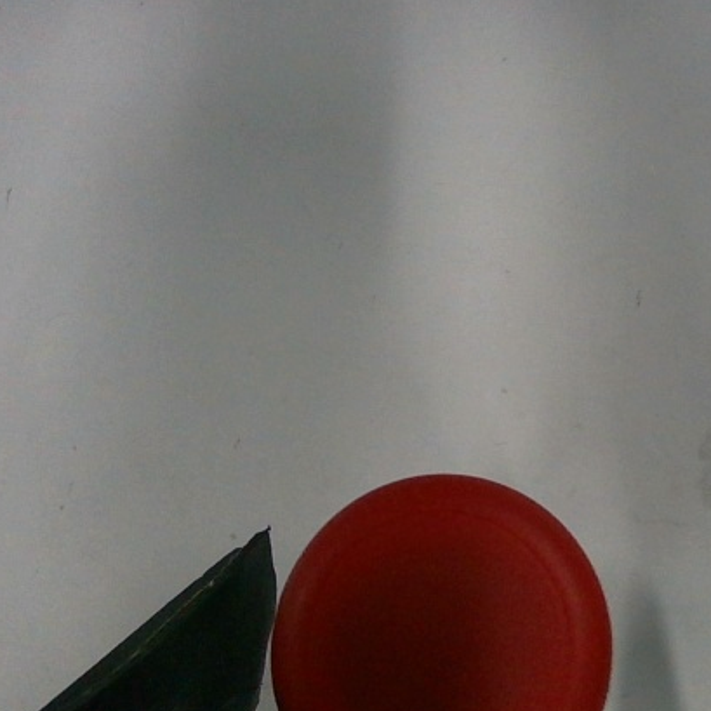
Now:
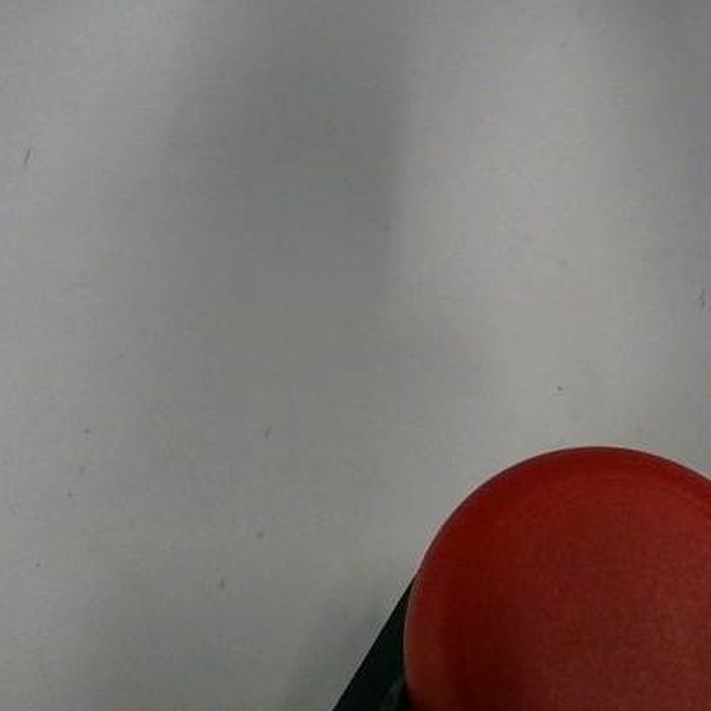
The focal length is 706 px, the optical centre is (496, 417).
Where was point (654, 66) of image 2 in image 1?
[594, 74]
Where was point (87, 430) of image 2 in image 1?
[75, 447]
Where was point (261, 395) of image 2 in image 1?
[231, 408]
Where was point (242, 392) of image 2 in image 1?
[213, 406]
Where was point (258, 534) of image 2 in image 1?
[231, 536]
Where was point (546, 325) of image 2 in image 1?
[491, 331]
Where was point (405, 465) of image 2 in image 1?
[363, 467]
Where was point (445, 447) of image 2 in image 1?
[399, 450]
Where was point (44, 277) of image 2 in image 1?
[30, 307]
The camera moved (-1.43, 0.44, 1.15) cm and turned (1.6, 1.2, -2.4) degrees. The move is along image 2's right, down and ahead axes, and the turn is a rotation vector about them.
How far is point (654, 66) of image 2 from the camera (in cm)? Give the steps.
Match in image 1: (594, 74)
Lens distortion: small
Without the rotation = (594, 74) rotated by (-1.6, -1.2, 2.4) degrees = (591, 103)
Shift in x = 591 − 654 = -63 px
Pixels from centre = 591 − 496 = 95 px
Depth = (focal length × move right − pixels from centre × move ahead) / shift = (706 × (-1.43) − 95 × 1.15) / (-63) = (-1009.58 − 109.25) / (-63) = -1118.83 / (-63) = 17.8 cm
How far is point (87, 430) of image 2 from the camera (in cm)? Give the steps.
Match in image 1: (75, 447)
Lens distortion: small
Without the rotation = (75, 447) rotated by (-1.6, -1.2, 2.4) degrees = (53, 449)
Shift in x = 53 − 87 = -34 px
Pixels from centre = 53 − 496 = -443 px
Depth = (focal length × move right − pixels from centre × move ahead) / shift = (706 × (-1.43) − (-443) × 1.15) / (-34) = (-1009.58 − (-509.45)) / (-34) = -500.13 / (-34) = 14.7 cm
